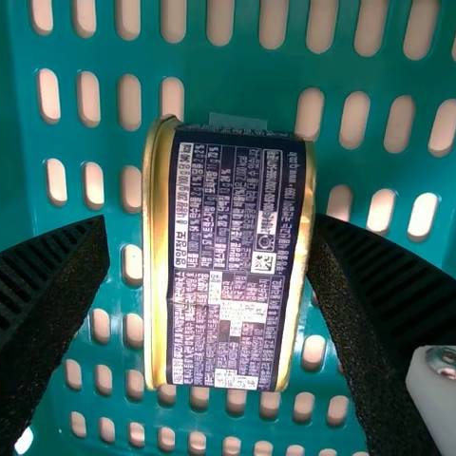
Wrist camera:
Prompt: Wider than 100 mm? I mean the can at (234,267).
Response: No

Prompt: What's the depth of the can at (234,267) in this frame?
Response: Somewhere near 11.8 cm.

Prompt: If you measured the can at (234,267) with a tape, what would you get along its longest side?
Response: It comes to about 9.1 cm.

